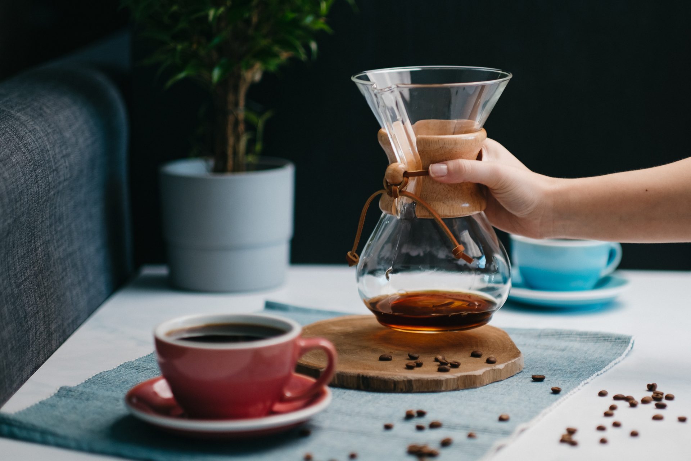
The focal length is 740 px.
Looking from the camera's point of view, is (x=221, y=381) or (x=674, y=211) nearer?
(x=221, y=381)

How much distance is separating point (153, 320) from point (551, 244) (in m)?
0.61

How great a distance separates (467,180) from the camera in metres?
0.82

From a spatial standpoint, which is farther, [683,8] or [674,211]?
[683,8]

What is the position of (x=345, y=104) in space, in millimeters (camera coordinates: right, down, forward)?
(0, -243, 1438)

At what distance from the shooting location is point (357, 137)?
145 centimetres

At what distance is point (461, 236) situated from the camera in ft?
2.75

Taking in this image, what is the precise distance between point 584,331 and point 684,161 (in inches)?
9.9

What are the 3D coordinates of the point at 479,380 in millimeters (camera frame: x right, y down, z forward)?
(139, 155, 771)

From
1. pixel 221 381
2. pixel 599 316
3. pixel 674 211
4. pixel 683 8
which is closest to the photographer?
pixel 221 381

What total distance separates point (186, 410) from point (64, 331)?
42 centimetres

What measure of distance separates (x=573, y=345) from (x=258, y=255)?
543 mm

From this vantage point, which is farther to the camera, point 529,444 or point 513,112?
point 513,112

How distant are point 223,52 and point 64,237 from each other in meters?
0.40

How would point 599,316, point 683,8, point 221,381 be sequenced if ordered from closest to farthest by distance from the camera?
point 221,381, point 599,316, point 683,8

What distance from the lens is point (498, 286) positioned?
846 millimetres

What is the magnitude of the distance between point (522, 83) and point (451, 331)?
0.71 meters

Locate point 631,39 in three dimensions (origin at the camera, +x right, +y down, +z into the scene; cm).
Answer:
(53, -35, 137)

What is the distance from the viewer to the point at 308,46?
1.43 meters

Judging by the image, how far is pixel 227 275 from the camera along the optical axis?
1232 mm

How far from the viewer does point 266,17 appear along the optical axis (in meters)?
1.19

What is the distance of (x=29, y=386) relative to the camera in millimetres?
800

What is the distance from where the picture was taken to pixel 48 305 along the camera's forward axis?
91 centimetres
